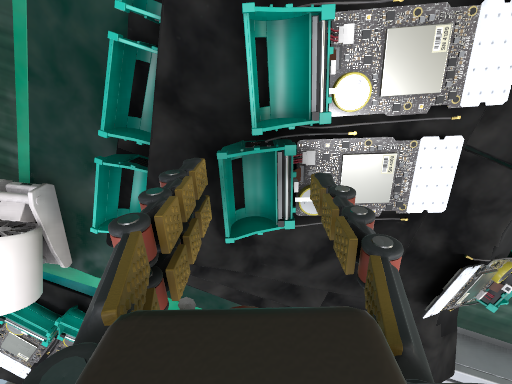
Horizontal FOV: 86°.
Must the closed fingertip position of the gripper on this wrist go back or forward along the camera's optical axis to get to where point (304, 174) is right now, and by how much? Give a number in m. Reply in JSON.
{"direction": "forward", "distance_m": 0.045}

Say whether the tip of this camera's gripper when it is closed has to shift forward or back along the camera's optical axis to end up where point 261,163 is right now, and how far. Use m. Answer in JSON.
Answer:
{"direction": "forward", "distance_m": 0.040}

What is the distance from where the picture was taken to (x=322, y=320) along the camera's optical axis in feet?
0.099

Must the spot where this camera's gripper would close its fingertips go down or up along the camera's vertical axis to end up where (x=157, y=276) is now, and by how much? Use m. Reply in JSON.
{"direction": "down", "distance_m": 0.030}

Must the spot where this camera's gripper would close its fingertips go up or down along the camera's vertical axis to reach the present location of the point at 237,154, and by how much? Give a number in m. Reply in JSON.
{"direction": "up", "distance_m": 0.029}

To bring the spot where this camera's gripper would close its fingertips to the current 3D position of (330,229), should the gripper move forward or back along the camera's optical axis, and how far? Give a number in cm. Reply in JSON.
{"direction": "back", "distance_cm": 3.0}

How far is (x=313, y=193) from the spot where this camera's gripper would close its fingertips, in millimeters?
35

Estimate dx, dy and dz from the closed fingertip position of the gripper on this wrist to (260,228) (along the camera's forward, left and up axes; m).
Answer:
(0.042, -0.001, -0.023)

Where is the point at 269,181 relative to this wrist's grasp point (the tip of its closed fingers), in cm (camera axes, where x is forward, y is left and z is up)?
(4.1, -0.8, 1.3)

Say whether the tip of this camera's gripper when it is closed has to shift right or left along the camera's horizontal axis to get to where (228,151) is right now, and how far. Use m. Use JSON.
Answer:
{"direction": "left", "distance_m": 0.020}

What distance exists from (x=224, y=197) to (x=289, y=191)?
51 mm

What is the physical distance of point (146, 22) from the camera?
199mm

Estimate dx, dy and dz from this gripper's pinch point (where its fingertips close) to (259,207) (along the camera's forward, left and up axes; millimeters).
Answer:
(56, -1, -8)

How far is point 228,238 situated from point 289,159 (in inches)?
2.83

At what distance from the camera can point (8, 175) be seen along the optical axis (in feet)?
1.140

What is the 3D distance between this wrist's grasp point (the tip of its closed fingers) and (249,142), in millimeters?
53

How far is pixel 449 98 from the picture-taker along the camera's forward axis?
7.47 inches

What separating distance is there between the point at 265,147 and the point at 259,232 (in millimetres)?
64

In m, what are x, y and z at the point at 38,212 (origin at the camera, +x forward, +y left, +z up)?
(0.252, 0.198, -0.019)

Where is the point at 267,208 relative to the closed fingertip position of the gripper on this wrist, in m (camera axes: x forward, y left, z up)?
(0.052, -0.007, -0.008)
